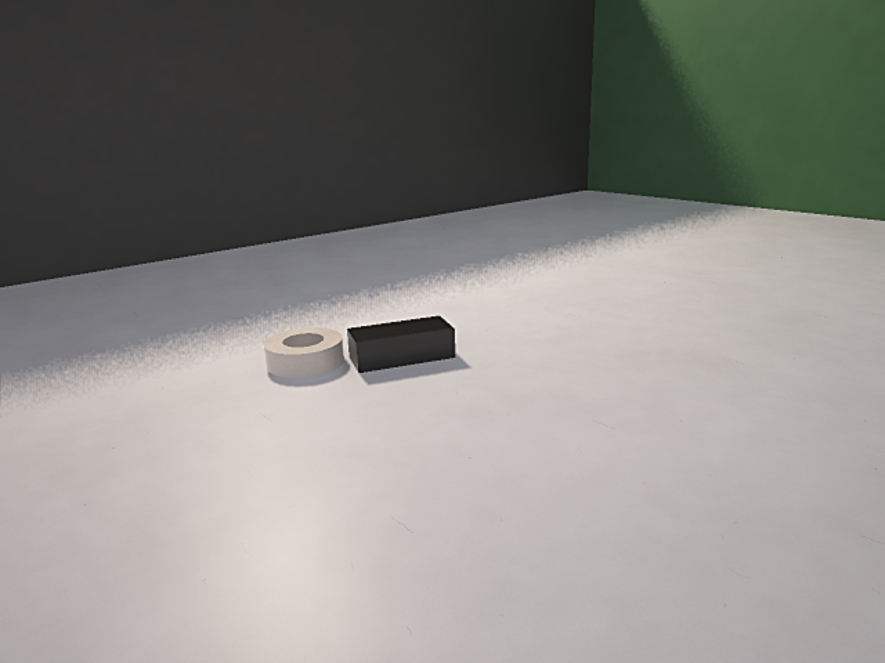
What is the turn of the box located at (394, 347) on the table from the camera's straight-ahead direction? 71°
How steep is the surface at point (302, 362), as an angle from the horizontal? 90°
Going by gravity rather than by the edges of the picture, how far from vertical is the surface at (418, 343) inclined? 0°
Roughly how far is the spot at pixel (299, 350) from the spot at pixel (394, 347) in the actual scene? 2.8in
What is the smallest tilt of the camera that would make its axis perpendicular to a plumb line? 20°
